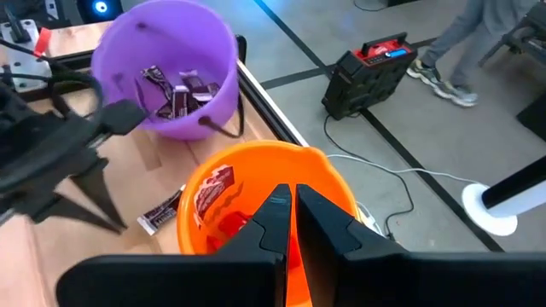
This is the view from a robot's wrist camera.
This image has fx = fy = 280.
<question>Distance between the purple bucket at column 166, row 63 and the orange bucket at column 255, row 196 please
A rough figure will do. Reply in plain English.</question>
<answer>roughly 10 inches</answer>
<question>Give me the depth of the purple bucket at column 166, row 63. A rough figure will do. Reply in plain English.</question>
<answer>Around 17 inches.</answer>
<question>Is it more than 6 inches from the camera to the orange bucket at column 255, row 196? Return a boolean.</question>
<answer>true</answer>
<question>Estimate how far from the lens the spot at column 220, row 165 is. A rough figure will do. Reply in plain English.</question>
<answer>It's about 11 inches away.</answer>
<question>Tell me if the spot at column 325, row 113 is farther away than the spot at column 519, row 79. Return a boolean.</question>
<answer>false</answer>
